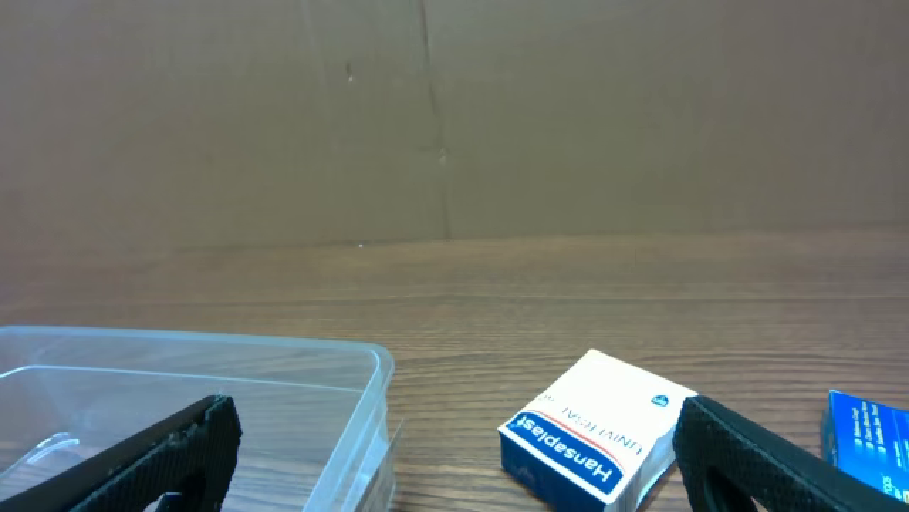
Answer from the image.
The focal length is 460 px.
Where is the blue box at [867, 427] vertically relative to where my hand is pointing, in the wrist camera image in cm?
13.2 centimetres down
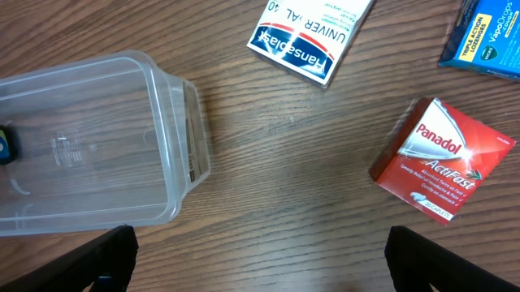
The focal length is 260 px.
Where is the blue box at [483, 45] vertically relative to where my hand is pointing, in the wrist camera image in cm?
5.7 centimetres up
